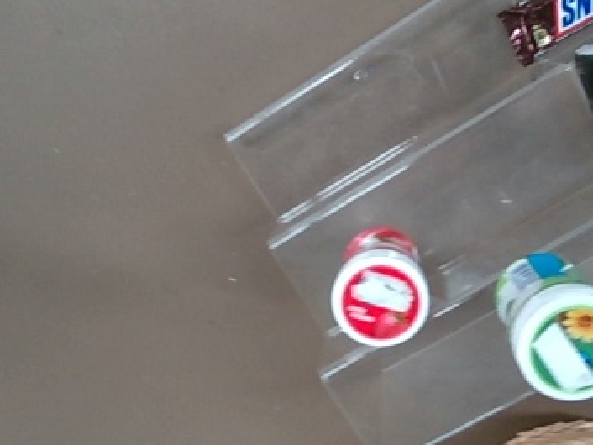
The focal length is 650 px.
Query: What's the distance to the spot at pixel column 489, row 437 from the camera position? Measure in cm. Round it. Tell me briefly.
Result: The camera is 55 centimetres from the spot at pixel column 489, row 437.
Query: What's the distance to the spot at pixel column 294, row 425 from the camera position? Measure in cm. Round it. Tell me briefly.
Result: The camera is 57 centimetres from the spot at pixel column 294, row 425.
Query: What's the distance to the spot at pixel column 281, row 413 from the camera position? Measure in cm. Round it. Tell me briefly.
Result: The camera is 57 centimetres from the spot at pixel column 281, row 413.
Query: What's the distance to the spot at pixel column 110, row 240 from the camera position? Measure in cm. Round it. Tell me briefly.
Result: The camera is 56 centimetres from the spot at pixel column 110, row 240.
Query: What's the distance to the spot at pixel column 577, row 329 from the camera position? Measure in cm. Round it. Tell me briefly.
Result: The camera is 29 centimetres from the spot at pixel column 577, row 329.
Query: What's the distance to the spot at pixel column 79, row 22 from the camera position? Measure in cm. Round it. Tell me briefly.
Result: The camera is 53 centimetres from the spot at pixel column 79, row 22.
